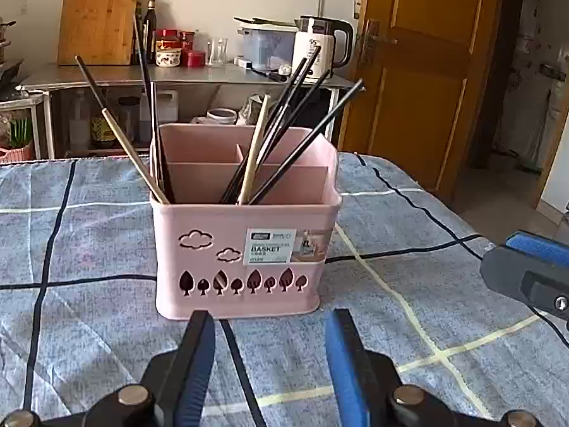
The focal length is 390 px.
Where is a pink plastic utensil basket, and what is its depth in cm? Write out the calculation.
Location: (226, 260)
Endpoints: (154, 221), (335, 221)
Span in the image = 335 − 154 = 181 px
Actual span ≈ 13.7 cm
Distance from the camera = focal length × actual span / span in the image = 390 × 13.7 / 181 = 29.5 cm
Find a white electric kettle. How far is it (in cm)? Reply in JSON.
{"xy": [321, 32], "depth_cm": 122.5}
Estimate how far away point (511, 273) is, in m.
0.130
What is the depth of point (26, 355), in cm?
24.8
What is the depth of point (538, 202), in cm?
249.1
